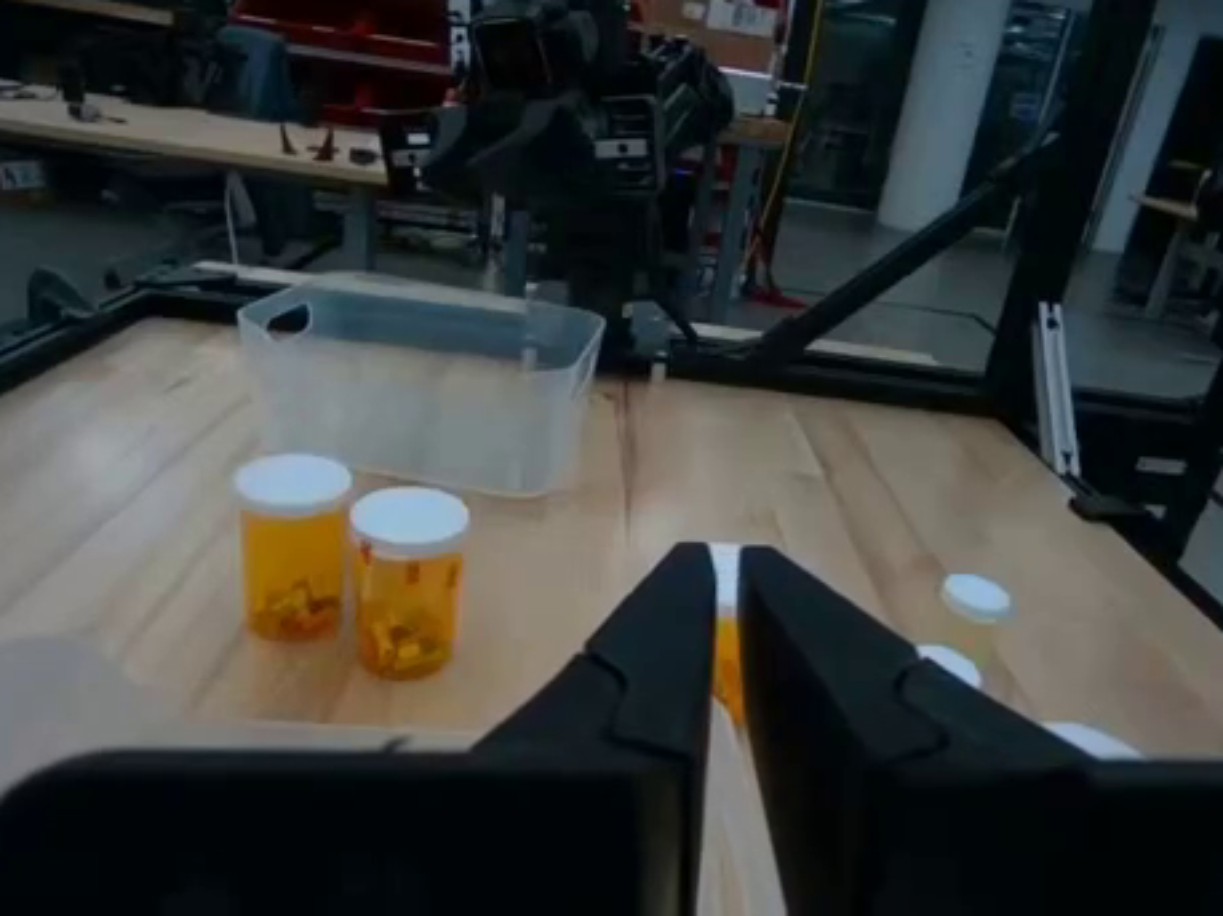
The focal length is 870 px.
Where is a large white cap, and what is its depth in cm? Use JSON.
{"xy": [978, 596], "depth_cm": 35.9}
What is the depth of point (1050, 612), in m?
0.485
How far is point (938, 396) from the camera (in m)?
0.785
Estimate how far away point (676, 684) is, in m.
0.069
